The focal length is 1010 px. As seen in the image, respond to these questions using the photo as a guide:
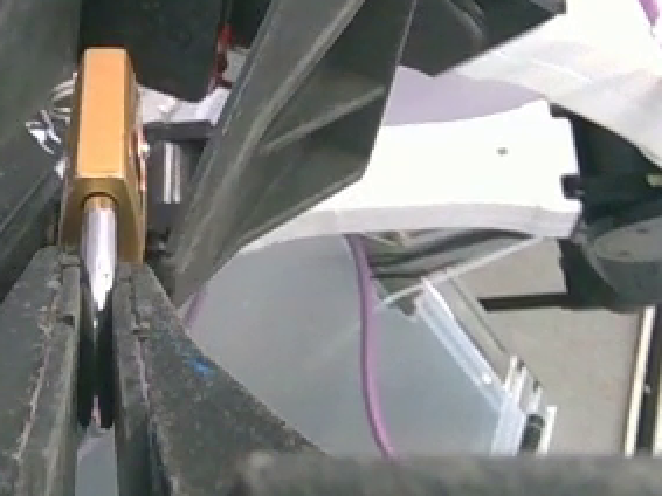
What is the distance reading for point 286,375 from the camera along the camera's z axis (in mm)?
822

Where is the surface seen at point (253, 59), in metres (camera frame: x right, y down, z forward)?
(-0.016, -0.039, 0.208)

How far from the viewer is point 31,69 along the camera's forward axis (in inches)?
9.35

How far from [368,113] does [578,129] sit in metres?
0.329

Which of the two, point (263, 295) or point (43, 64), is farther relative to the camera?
point (263, 295)

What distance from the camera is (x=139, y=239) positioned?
0.474 feet

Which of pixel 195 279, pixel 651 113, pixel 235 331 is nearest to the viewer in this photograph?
pixel 195 279

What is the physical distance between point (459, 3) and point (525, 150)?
0.224m

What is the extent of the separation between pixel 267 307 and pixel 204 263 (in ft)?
2.029

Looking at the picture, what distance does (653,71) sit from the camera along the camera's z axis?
0.436 metres

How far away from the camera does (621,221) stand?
0.548 metres

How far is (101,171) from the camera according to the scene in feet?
0.455

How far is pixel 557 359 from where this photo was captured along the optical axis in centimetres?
272.3

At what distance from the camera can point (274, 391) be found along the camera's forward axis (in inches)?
31.75

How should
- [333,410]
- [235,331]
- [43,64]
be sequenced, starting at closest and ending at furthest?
1. [43,64]
2. [235,331]
3. [333,410]

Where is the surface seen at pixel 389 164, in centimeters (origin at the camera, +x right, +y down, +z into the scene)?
(3.0, -4.6, 56.7)

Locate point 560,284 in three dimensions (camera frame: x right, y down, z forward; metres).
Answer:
(0.402, 0.060, 1.973)

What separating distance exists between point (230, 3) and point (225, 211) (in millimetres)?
73

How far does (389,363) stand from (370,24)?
0.720 metres

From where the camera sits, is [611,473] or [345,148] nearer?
[611,473]

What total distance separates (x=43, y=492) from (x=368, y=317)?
825 millimetres

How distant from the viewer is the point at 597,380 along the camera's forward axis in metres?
2.883

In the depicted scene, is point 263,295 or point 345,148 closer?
point 345,148
